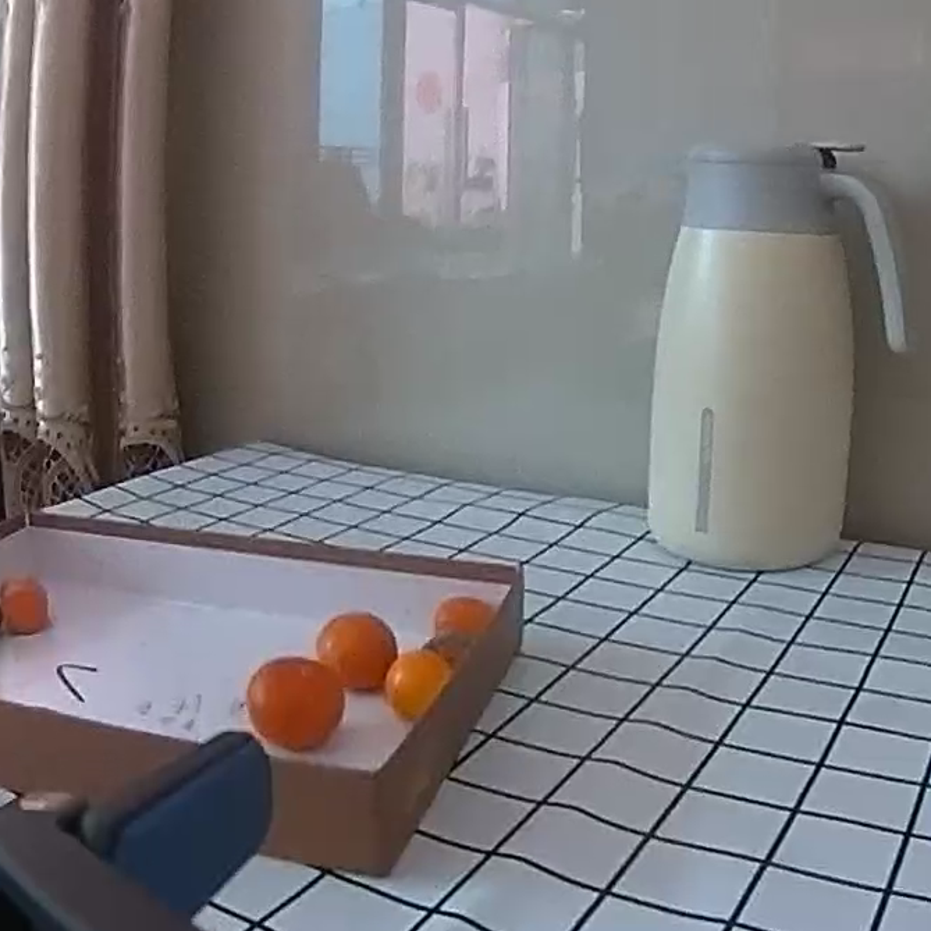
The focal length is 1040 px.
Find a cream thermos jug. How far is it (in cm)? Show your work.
Location: (756, 315)
Edges: (763, 567), (799, 146)
Apparent span = sqrt((799 - 763)^2 + (567 - 146)^2) = 423 px
Physical span ≈ 26.6 cm
Depth = focal length * physical span / apparent span = 1040 * 26.6 / 423 = 65.4 cm
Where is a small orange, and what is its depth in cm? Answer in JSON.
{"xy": [291, 692], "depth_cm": 42.0}
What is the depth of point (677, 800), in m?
0.41
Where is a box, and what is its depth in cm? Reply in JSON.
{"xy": [152, 647], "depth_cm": 51.4}
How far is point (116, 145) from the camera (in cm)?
85.5
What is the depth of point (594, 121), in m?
0.75
